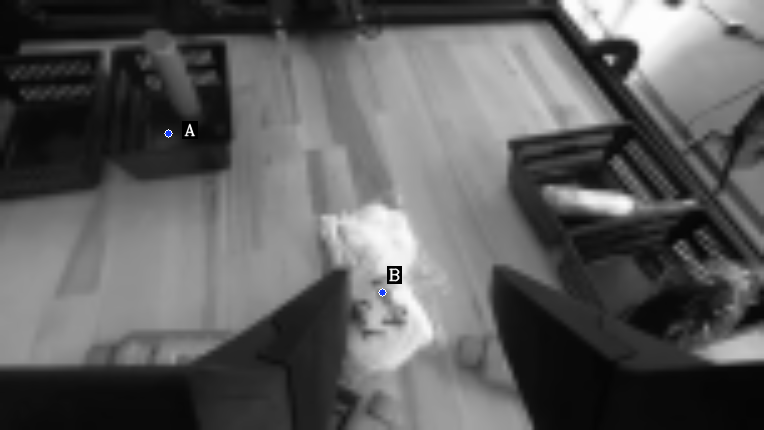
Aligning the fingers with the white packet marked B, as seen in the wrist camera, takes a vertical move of 10.6 cm down.
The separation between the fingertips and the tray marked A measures 40.4 cm.
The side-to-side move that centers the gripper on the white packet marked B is 1.6 cm to the left.
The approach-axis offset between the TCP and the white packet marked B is 16.4 cm.
